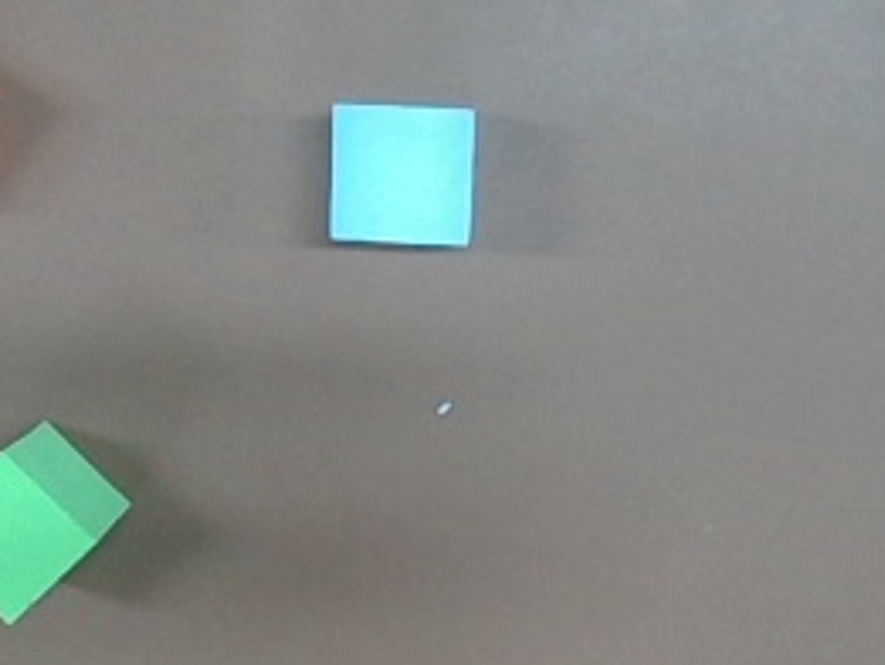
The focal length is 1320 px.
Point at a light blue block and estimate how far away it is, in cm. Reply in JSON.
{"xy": [405, 157], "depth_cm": 56.7}
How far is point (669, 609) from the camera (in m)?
0.67
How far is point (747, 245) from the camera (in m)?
0.63
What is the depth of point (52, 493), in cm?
60.2
